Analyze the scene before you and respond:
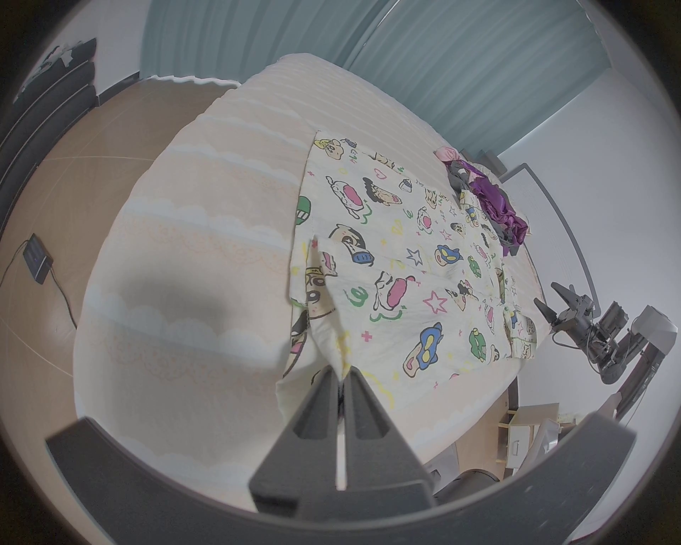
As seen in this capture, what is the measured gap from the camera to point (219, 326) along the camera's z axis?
3.56 inches

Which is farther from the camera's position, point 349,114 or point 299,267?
point 349,114

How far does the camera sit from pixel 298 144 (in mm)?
194

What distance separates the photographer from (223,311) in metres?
0.095

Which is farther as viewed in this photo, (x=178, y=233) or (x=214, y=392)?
(x=178, y=233)

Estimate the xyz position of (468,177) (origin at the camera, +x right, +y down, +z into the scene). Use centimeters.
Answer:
(44.9, -32.9, 51.7)

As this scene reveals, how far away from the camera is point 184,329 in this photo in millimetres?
80

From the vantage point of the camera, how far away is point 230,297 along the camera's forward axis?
10.0 centimetres

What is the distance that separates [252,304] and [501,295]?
0.461m

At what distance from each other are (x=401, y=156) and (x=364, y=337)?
392 millimetres

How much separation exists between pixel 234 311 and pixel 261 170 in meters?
0.131

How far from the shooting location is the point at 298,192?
0.529ft

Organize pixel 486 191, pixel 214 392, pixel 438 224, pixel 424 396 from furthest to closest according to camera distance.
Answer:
pixel 486 191 → pixel 438 224 → pixel 424 396 → pixel 214 392

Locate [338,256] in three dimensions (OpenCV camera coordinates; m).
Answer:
(-0.001, -0.011, 0.124)

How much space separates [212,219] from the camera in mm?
113

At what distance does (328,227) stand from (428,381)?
0.151 m

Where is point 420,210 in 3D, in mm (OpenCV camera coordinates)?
(126, -97, 266)

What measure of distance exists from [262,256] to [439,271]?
0.211 meters

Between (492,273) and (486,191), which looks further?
(486,191)

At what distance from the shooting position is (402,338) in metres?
0.118

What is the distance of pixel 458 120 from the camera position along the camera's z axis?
1.152 metres

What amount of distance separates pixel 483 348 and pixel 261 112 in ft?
1.437

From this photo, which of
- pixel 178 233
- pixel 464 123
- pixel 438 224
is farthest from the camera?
pixel 464 123
